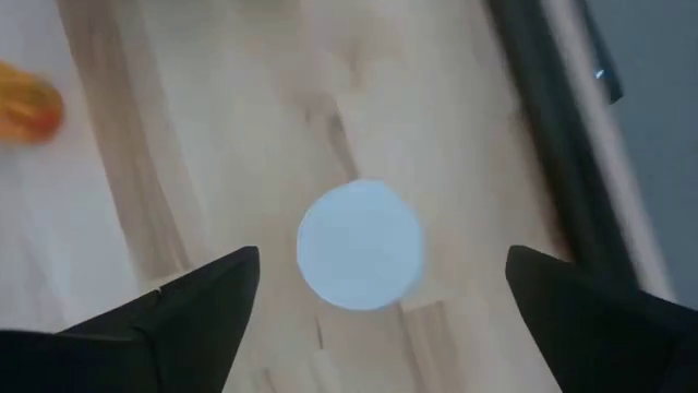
Prompt: Left/right offset of the bottle at column 29, row 98 with respect to the end effector, in mm? Format: JSON Positive means right.
Response: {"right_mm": -173}

Prompt: I'd like to know the vertical offset, gripper frame, from my fingers' line to the bottle at column 29, row 98. Answer in mm. Format: JSON Use signs: + is up.
Response: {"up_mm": 41}

Prompt: Tell me whether the jaws would still fall short of the bottle at column 29, row 98 once pushed 40 mm along their axis. Format: JSON
Response: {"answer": true}

